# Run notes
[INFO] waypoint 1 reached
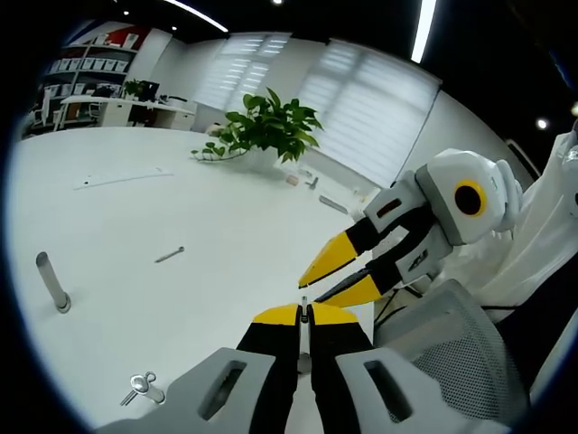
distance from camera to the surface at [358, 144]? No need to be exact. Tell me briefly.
The surface at [358, 144] sits about 2.1 meters away.
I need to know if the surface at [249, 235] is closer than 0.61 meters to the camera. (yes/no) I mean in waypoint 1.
yes
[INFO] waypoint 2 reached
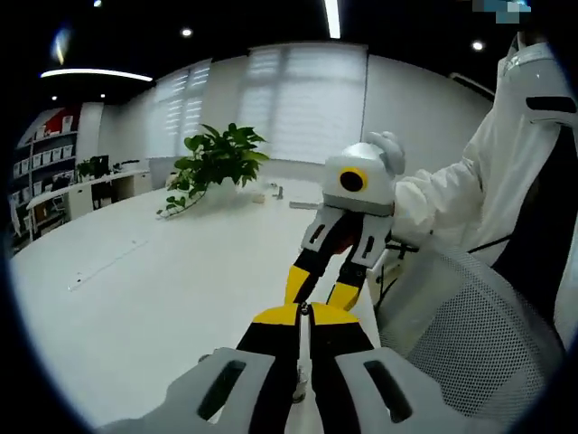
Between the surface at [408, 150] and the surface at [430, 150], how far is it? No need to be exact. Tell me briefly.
0.3 meters or so.
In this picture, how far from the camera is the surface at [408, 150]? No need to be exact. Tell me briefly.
2.0 meters or so.
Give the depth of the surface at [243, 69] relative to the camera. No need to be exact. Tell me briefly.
Maybe 2.0 meters.
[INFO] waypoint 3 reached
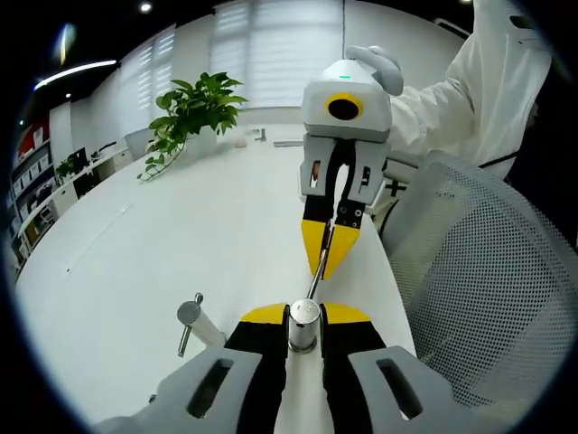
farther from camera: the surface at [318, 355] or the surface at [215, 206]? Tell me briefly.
The farther one is the surface at [215, 206].
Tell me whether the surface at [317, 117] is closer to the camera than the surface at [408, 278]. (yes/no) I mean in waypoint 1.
no
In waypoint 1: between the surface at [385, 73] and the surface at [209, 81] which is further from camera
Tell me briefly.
The surface at [209, 81].
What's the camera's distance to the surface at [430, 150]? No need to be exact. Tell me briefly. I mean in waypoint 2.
About 1.9 meters from the camera.
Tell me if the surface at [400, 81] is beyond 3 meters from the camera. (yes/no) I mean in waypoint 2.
no
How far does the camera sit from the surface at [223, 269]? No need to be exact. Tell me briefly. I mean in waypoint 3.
The surface at [223, 269] sits about 0.2 meters away.
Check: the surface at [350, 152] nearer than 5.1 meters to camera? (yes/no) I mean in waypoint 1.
yes
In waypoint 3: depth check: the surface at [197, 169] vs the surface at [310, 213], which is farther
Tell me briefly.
It would be the surface at [197, 169].
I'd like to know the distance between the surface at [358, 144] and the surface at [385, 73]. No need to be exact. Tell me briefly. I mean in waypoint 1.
About 1.1 meters apart.
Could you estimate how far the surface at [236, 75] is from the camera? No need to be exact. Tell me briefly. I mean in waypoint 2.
2.0 meters from the camera.
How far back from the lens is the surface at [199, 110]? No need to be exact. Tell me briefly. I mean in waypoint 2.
The depth is 2.3 meters.
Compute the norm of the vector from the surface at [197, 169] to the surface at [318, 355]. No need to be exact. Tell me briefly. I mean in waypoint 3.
About 0.6 meters, straight-line.
